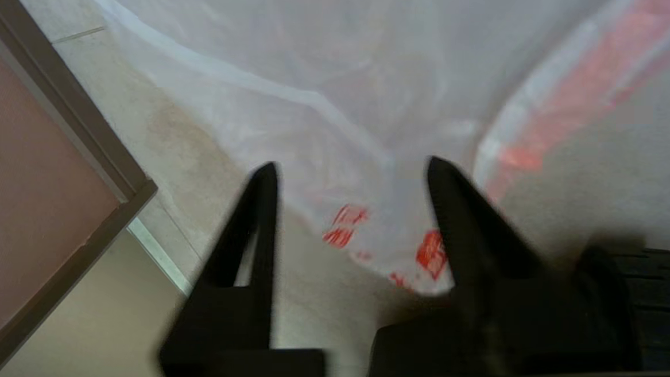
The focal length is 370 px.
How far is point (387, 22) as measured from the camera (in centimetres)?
27.5

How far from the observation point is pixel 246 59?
0.32 meters

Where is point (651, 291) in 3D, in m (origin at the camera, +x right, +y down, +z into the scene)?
(0.223, 0.073, 0.272)

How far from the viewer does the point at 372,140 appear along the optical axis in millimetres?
346

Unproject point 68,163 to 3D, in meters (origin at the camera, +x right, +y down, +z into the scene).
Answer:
(-0.267, -0.025, 0.365)

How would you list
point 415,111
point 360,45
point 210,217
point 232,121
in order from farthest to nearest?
1. point 210,217
2. point 232,121
3. point 415,111
4. point 360,45

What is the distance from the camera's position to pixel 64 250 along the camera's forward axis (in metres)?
0.36

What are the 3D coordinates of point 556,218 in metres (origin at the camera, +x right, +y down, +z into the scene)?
(0.207, 0.029, 0.358)

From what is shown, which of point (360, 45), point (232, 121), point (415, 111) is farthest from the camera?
point (232, 121)

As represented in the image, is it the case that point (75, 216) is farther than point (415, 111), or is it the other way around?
point (75, 216)

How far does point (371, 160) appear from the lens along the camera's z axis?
1.164 ft

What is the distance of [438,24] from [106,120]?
1.159ft

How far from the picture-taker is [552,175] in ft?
1.10

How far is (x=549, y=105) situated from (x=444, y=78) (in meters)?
0.08

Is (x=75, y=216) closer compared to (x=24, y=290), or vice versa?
(x=24, y=290)

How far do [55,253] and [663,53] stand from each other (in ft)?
1.71

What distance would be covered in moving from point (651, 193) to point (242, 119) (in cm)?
36.9

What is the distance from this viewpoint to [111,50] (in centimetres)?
34.5

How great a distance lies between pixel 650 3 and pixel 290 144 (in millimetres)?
278

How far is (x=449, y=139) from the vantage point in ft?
1.08

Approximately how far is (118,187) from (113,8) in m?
0.19

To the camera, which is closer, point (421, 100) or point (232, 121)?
point (421, 100)

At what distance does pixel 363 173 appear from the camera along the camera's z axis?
36.4 cm
